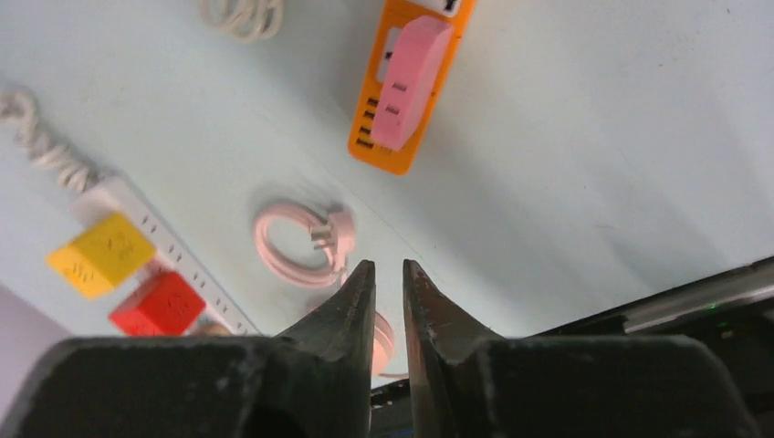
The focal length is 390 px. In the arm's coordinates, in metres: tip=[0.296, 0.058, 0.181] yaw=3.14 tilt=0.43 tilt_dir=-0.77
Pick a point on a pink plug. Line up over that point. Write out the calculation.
Pink plug: at (411, 81)
Going straight down, the gripper lands at: (463, 120)
Error right in the image ≈ -0.015 m
Error up in the image ≈ 0.048 m
Image right, in the arm's axes = (cos(yaw), sin(yaw)) = (cos(3.14), sin(3.14)) = (-1.000, 0.002)
Image up, in the arm's axes = (-sin(yaw), cos(yaw)) = (-0.002, -1.000)
Move = error right × image right + error up × image up = -0.015 × (-1.000, 0.002) + 0.048 × (-0.002, -1.000) = (0.015, -0.048) m
Target = tip + move = (0.296, 0.058) + (0.015, -0.048) = (0.311, 0.010) m
Distance to move = √(0.015² + (-0.048)²) = 0.050 m
Lined up before the move (within 0.02 m)? 0.050 ≥ 0.02, so no
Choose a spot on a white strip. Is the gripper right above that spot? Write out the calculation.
White strip: at (102, 195)
Going straight down, the gripper lands at: (463, 120)
Error right in the image ≈ -0.356 m
Error up in the image ≈ -0.105 m
Image right, in the arm's axes = (cos(yaw), sin(yaw)) = (cos(3.14), sin(3.14)) = (-1.000, 0.002)
Image up, in the arm's axes = (-sin(yaw), cos(yaw)) = (-0.002, -1.000)
Move = error right × image right + error up × image up = -0.356 × (-1.000, 0.002) + (-0.105) × (-0.002, -1.000) = (0.356, 0.104) m
Target = tip + move = (0.296, 0.058) + (0.356, 0.104) = (0.652, 0.162) m
Distance to move = √(0.356² + 0.104²) = 0.371 m
Lined up (within 0.02 m)? 0.371 ≥ 0.02, so no
